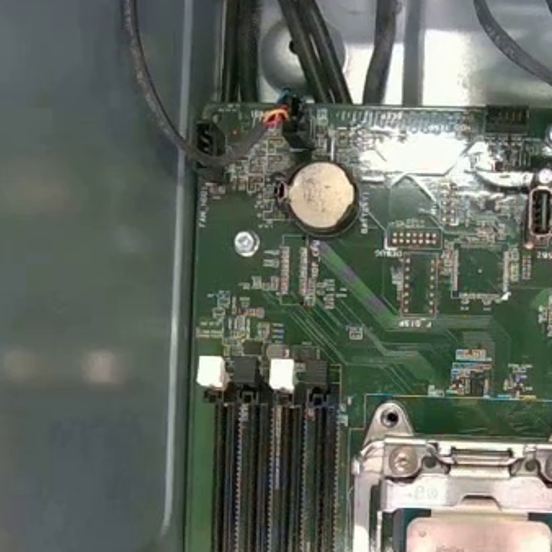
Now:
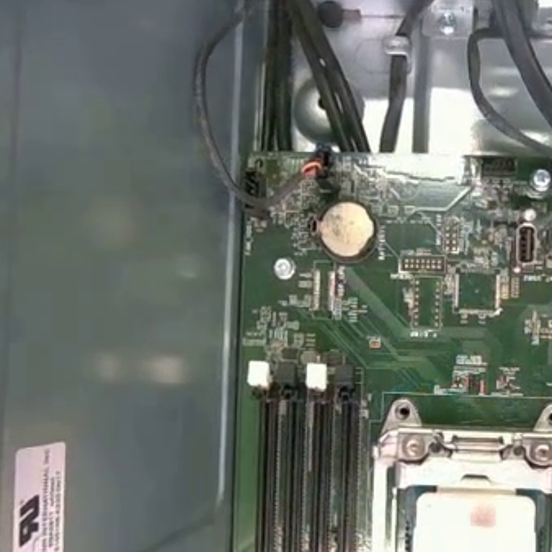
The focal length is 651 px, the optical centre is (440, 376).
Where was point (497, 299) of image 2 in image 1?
[505, 281]
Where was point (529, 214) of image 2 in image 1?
[545, 176]
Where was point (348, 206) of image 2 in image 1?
[323, 167]
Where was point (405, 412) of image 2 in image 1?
[393, 418]
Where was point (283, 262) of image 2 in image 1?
[245, 235]
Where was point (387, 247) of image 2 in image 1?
[372, 217]
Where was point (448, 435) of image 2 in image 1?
[445, 446]
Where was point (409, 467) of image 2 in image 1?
[397, 486]
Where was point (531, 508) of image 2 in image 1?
[547, 536]
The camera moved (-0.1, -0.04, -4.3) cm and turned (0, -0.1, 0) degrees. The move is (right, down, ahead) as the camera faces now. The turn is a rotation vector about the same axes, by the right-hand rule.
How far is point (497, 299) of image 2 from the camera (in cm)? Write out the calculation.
Same point in image 1: (505, 281)
Lens distortion: small
Without the rotation = (505, 281) rotated by (0, 0.1, 0) degrees = (506, 281)
Shift in y = 281 - 299 = -18 px
Pixels from centre = 281 - 376 = -95 px
Depth = (focal length * move down - pixels from centre * move ahead) / shift = (651 * (-0.04) - (-95) * (-4.3)) / (-18) = (-26.04 - 408.5) / (-18) = -434.54 / (-18) = 24.1 cm
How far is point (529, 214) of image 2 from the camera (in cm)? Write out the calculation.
Same point in image 1: (545, 176)
Lens distortion: small
Without the rotation = (545, 176) rotated by (0, 0.1, 0) degrees = (546, 176)
Shift in y = 176 - 214 = -38 px
Pixels from centre = 176 - 376 = -200 px
Depth = (focal length * move down - pixels from centre * move ahead) / shift = (651 * (-0.04) - (-200) * (-4.3)) / (-38) = (-26.04 - 860) / (-38) = -886.04 / (-38) = 23.3 cm
